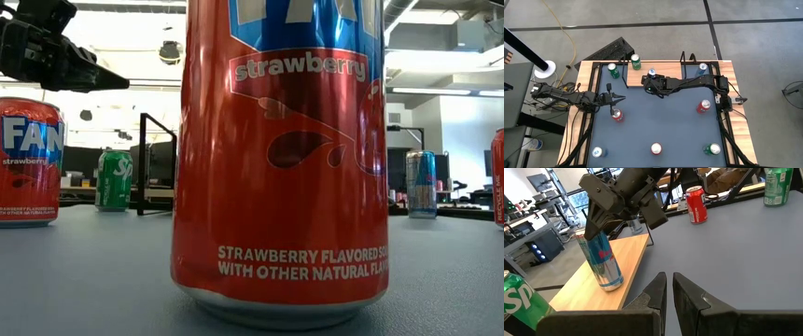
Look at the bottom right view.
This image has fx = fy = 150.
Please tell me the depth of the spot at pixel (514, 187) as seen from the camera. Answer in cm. ~321.3 cm.
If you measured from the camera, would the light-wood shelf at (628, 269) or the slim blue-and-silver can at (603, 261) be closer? The slim blue-and-silver can.
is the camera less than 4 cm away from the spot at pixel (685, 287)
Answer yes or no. No.
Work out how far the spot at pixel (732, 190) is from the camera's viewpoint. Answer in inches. ~24.2 in.
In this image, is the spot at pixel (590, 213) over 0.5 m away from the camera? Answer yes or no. No.
